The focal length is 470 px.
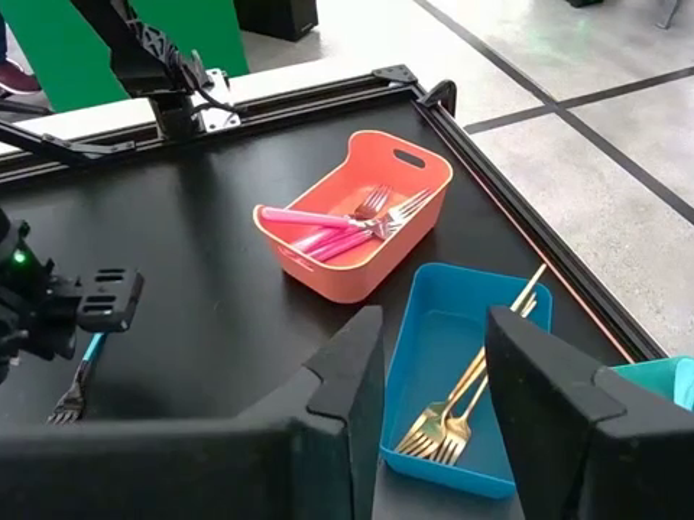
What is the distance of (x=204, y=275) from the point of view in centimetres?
55.6

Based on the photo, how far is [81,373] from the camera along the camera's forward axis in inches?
18.72

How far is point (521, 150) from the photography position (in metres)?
2.084

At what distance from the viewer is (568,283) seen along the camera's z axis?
1.646ft

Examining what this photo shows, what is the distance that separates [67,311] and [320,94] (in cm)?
55.0

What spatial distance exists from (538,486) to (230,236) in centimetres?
55.1

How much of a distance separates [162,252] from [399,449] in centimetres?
36.9

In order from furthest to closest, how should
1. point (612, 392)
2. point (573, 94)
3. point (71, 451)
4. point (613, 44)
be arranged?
point (613, 44)
point (573, 94)
point (612, 392)
point (71, 451)

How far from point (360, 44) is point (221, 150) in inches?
99.08

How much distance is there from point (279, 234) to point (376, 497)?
278 millimetres

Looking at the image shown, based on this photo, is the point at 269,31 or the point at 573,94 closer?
the point at 573,94

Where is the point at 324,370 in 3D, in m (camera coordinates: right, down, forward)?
(-0.003, 0.017, 0.075)

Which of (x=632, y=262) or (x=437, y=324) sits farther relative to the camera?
(x=632, y=262)

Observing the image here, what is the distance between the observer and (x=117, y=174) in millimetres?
701

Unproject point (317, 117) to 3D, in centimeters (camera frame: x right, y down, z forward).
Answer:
(-4.6, -22.9, 76.3)

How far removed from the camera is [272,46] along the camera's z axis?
114.97 inches

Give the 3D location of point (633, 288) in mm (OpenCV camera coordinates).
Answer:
(976, 96, 1517)

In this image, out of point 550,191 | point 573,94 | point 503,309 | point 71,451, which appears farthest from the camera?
point 573,94

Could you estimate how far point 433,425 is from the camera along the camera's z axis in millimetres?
401

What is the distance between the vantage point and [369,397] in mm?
80

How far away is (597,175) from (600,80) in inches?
34.63

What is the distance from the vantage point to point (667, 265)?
5.162 feet

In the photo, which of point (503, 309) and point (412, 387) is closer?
point (503, 309)
